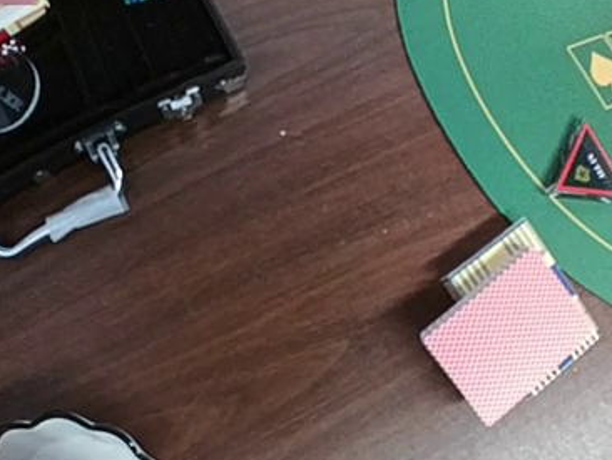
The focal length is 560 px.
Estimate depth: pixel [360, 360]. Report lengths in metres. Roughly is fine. It's roughly 0.33 metres from the lens.
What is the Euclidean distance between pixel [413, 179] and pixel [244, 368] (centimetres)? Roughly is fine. Roughly 16 centimetres in a straight line.
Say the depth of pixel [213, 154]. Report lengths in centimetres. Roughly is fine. The camera is 36 centimetres from pixel [213, 154].
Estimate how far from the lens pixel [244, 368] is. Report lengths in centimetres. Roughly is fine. The camera is 33 centimetres from pixel [244, 368].
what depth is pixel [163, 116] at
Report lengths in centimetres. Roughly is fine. I'd estimate 35 centimetres.
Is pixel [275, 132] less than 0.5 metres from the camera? Yes.
